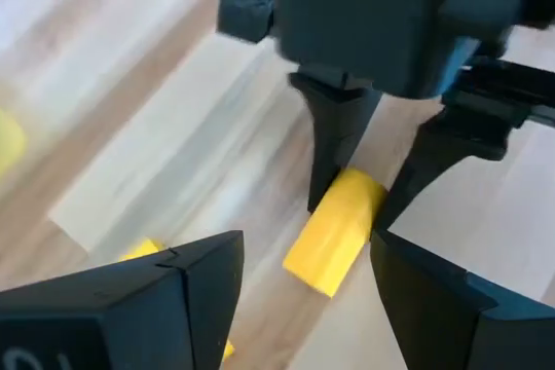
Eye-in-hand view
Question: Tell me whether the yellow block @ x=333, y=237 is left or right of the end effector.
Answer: right

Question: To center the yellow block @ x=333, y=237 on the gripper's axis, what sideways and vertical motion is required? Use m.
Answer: right by 0.018 m; down by 0.025 m

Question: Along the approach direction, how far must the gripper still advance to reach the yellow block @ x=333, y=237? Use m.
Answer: 0.052 m

